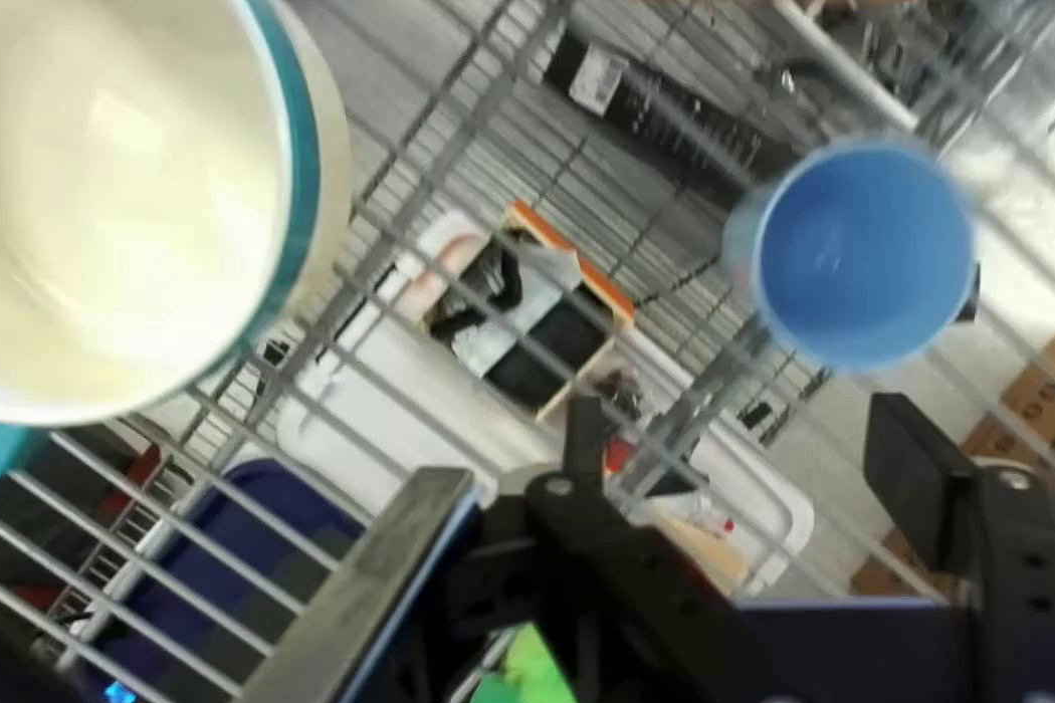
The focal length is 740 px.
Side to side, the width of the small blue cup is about 5 cm.
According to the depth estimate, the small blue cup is 19 cm from the camera.
